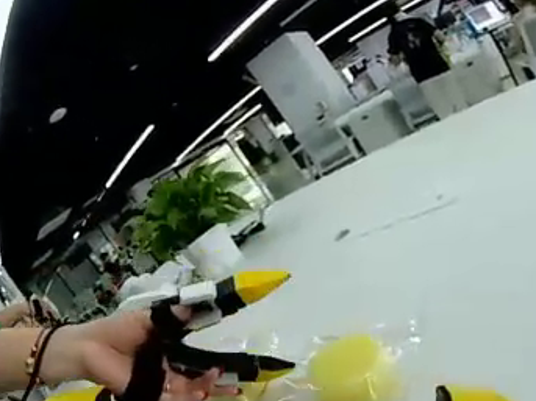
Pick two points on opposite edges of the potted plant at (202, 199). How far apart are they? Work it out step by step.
Physical size ≈ 27.7 cm
Opposite edges: (184, 251), (215, 163)
Apparent size = √((215 - 184)² + (251 - 163)²) = 93 px
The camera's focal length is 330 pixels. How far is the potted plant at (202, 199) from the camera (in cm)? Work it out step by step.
Distance = focal length × physical size / apparent size = 330 × 27.7 / 93 = 98.3 cm
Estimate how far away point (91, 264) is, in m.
5.267
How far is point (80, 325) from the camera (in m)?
0.263
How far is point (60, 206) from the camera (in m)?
4.735
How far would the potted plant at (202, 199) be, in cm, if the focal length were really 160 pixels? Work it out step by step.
Distance = focal length × physical size / apparent size = 160 × 27.7 / 93 = 47.7 cm
